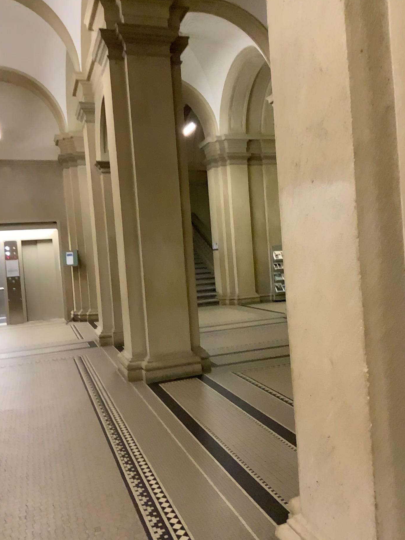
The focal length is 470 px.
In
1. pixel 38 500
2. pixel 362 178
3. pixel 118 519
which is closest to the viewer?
pixel 362 178

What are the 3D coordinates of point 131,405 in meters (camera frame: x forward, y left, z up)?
(4.66, 0.71, -1.34)

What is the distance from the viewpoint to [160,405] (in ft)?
15.2

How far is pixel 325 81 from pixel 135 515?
247 cm

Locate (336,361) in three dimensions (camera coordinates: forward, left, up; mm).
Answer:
(1784, -507, -346)

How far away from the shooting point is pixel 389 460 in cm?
164

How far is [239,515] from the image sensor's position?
2.64 meters

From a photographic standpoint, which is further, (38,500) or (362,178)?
(38,500)

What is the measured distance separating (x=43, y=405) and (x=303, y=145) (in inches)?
158

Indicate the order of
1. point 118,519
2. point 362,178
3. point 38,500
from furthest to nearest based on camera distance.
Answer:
point 38,500
point 118,519
point 362,178

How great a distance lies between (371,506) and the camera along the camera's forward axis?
170 cm

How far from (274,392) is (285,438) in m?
1.09

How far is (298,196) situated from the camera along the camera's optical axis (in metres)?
1.93

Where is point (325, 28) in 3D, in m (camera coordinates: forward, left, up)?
(1.67, -0.44, 0.87)

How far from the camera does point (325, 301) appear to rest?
1823mm

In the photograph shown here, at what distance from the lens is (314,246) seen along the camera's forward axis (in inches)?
73.2

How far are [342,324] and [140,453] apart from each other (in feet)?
7.76

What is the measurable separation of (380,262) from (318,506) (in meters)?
1.09

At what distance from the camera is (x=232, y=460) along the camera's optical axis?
3.32 meters

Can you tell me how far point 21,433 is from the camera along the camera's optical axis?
4057 mm

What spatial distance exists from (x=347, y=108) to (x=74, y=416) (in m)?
3.83

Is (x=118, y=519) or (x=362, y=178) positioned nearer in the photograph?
(x=362, y=178)
